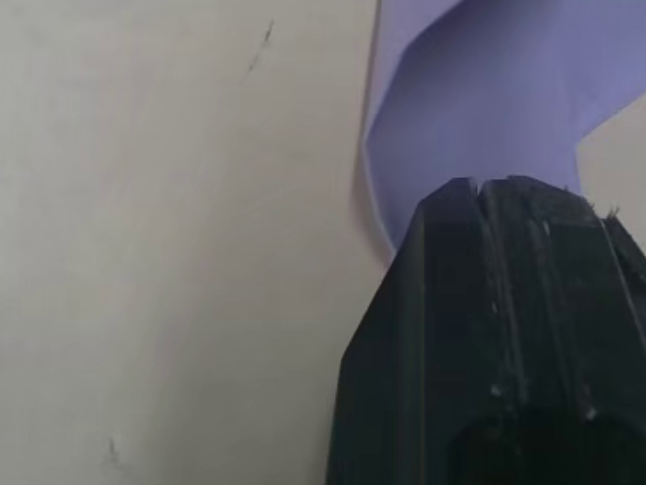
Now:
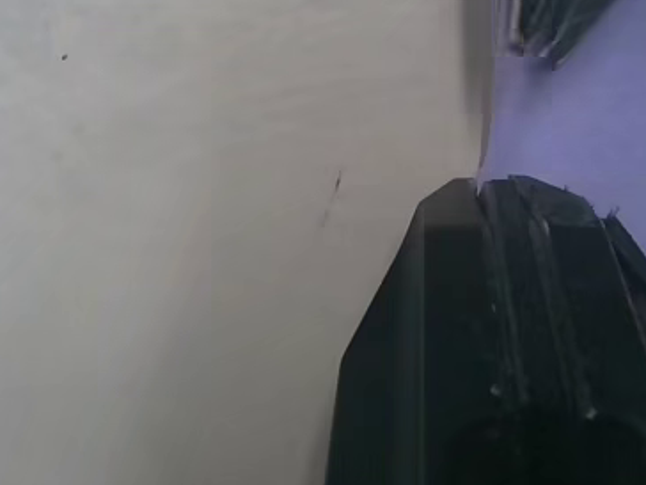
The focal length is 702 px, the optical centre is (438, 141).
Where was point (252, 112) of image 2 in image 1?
out of view
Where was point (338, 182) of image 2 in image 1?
[271, 33]
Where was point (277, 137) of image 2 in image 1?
out of view
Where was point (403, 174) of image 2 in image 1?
[328, 26]
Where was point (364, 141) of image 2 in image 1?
out of view
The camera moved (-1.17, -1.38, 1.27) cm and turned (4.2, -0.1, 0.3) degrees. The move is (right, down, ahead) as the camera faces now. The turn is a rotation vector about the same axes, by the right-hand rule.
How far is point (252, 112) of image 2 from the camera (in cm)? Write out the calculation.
Same point in image 1: out of view, so can't triangulate
Estimated depth: about 9.9 cm
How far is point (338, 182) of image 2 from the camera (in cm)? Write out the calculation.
Same point in image 1: (271, 33)
Lens distortion: small
Corrected for the turn = (271, 33) rotated by (-4.2, 0.1, -0.3) degrees = (273, 86)
Shift in y = 86 - 182 = -96 px
Pixels from centre = 86 - 141 = -55 px
Depth = (focal length * move down - pixels from centre * move ahead) / shift = (702 * (-1.38) - (-55) * 1.27) / (-96) = (-968.76 - (-69.85)) / (-96) = -898.91 / (-96) = 9.4 cm
